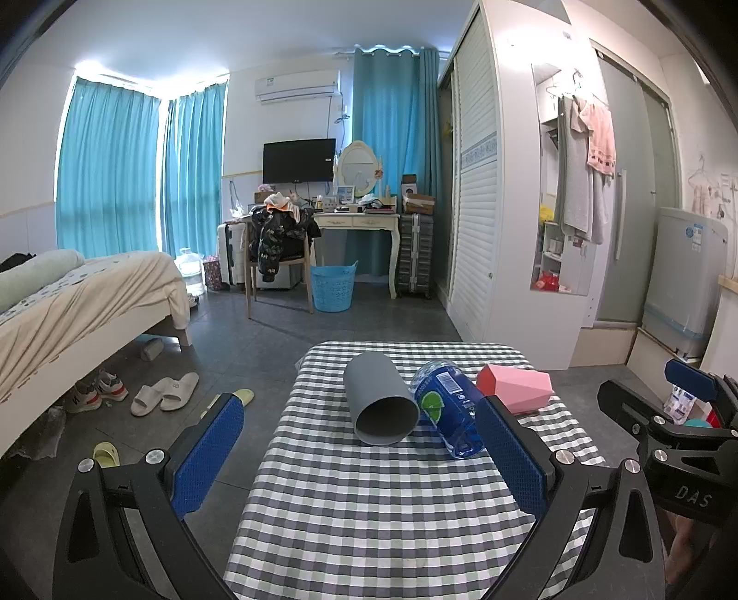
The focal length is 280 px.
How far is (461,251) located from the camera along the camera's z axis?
68.94 inches

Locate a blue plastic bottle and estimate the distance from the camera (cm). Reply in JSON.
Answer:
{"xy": [447, 406], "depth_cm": 27.5}

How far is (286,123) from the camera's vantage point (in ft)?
7.694

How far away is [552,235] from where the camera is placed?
109.7 cm

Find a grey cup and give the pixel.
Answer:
(380, 399)

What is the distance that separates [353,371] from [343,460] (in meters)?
0.107

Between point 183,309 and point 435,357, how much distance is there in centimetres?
144.7

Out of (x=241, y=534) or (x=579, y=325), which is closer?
(x=241, y=534)

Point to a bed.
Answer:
[68,300]

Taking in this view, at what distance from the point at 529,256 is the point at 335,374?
3.633ft

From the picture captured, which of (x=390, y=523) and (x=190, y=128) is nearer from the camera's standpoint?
(x=390, y=523)

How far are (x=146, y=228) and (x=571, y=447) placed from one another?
3841 mm

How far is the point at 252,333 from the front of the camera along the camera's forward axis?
1728 millimetres

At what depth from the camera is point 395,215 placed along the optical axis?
2.177 m

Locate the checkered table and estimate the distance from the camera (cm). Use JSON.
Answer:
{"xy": [369, 508], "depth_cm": 21.6}

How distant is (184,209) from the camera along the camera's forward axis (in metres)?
2.832

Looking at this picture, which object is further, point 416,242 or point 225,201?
point 225,201

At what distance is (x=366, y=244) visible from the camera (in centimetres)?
263.9

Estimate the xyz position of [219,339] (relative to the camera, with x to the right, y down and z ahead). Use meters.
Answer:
(-0.879, 0.155, 1.633)

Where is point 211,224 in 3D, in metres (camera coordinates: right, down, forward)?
(-1.718, -1.057, 2.884)

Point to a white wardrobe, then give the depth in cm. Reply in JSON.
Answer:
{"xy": [498, 208], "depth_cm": 109.3}

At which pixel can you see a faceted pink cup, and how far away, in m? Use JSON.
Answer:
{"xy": [516, 386], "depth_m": 0.304}

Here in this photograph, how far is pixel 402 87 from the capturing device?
210.2cm
